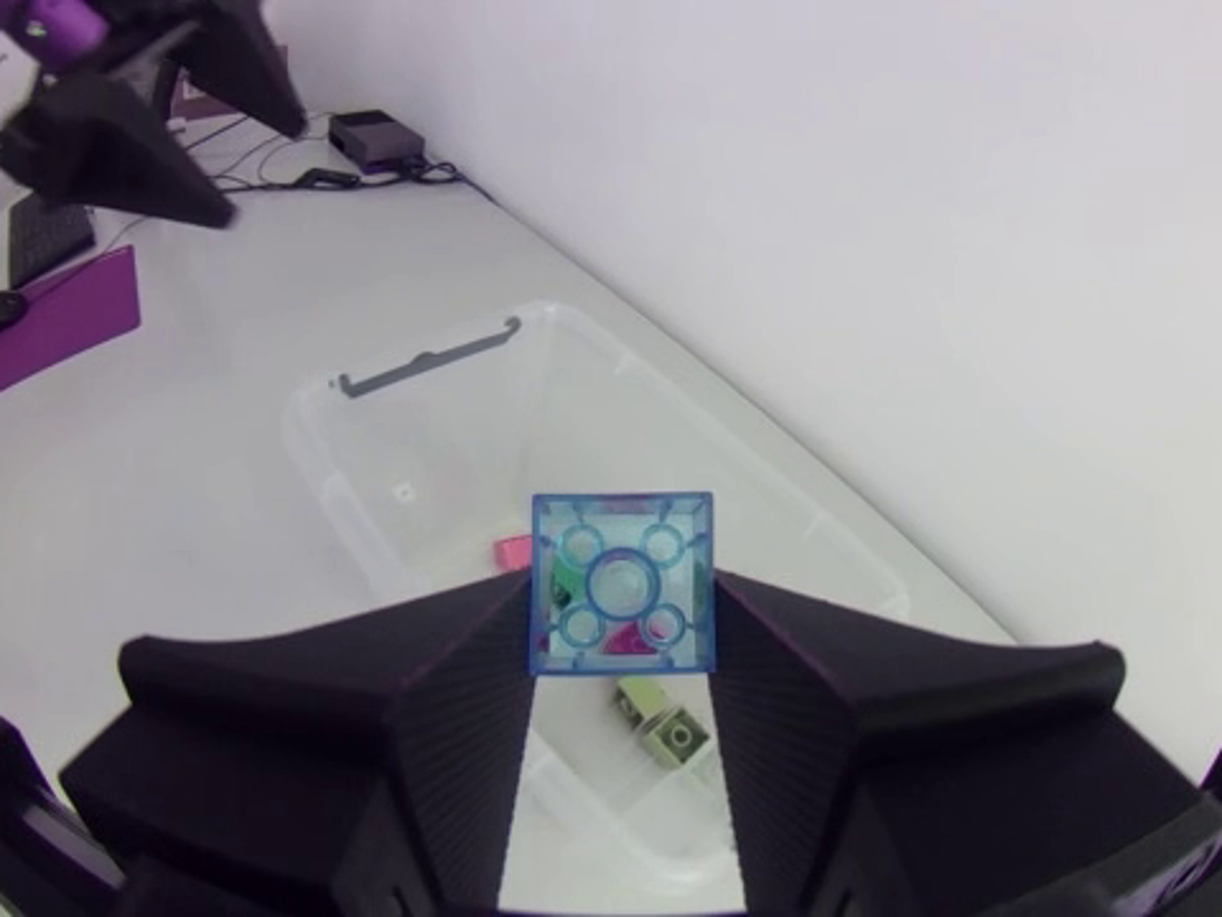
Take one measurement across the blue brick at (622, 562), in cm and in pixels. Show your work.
Physical size ≈ 3.2 cm
Edge pixels: (622, 495), (622, 673)
Size in pixels = 673 - 495 = 178 px
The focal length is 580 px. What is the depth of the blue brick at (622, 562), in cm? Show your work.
Distance = focal length * physical size / size in pixels = 580 * 3.2 / 178 = 10.4 cm
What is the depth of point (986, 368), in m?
0.439
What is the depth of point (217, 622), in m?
0.311
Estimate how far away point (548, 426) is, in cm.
40.0
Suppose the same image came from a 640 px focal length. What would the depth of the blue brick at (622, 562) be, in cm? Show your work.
Distance = focal length * physical size / size in pixels = 640 * 3.2 / 178 = 11.5 cm
